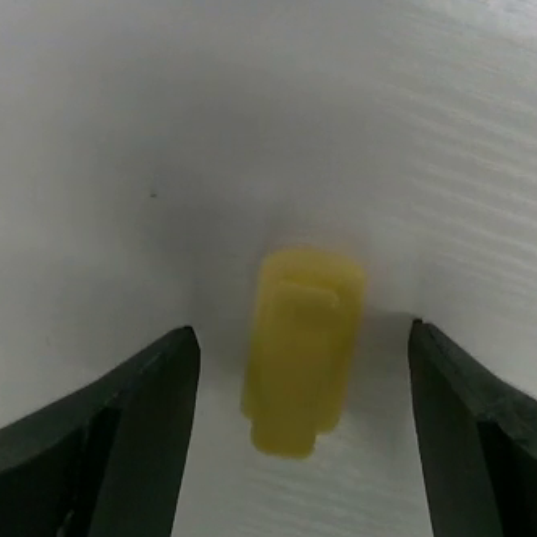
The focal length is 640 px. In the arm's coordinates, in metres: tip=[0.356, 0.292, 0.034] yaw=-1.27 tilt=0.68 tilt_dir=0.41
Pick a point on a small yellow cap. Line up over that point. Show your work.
Small yellow cap: at (303, 346)
Going straight down, the gripper lands at: (302, 339)
Gap right in the image ≈ 0.002 m
Gap up in the image ≈ 0.002 m
Image right, in the arm's axes = (cos(yaw), sin(yaw)) = (cos(-1.27), sin(-1.27)) = (0.296, -0.955)
Image up, in the arm's axes = (-sin(yaw), cos(yaw)) = (0.955, 0.296)
Move = gap right · image right + gap up · image up = 0.002 · (0.296, -0.955) + 0.002 · (0.955, 0.296) = (0.003, -0.001) m
New position = tip + move = (0.356, 0.292) + (0.003, -0.001) = (0.359, 0.291) m
Length of the move = √(0.003² + (-0.001)²) = 0.003 m
Lined up before the move (within 0.02 m)? 0.003 < 0.02, so yes
